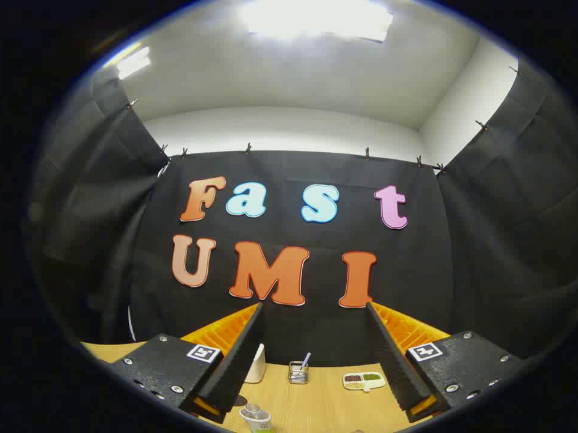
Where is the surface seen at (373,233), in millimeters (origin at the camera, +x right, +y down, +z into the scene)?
(388, 86, 848)

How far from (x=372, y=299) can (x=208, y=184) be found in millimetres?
1136

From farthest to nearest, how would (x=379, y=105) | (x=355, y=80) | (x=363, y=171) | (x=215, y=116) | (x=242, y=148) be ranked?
(x=215, y=116)
(x=379, y=105)
(x=355, y=80)
(x=242, y=148)
(x=363, y=171)

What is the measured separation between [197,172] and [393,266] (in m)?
1.331

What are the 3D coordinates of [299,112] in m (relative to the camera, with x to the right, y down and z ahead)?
(0.084, -1.521, 2.178)

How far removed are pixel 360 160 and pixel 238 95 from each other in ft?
6.872

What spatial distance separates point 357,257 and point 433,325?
0.560 meters

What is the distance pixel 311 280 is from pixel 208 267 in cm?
49.1

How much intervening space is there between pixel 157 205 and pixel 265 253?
89.4 centimetres

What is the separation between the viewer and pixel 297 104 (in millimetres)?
2177

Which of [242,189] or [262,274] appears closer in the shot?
[262,274]

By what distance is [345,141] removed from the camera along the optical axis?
1950mm

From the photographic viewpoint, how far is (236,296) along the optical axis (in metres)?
0.780

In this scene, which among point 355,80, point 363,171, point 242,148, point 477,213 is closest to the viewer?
point 477,213

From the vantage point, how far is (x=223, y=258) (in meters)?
0.872

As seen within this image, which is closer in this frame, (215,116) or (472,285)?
(472,285)

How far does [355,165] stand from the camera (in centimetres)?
106.5

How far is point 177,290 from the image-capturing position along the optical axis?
2.750ft

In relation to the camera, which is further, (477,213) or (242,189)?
(242,189)

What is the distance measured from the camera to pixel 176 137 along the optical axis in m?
2.122

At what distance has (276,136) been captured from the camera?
1.997 metres

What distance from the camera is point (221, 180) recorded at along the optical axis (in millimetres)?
1130

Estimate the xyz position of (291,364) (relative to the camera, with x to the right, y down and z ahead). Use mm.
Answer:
(-20, 721, 614)
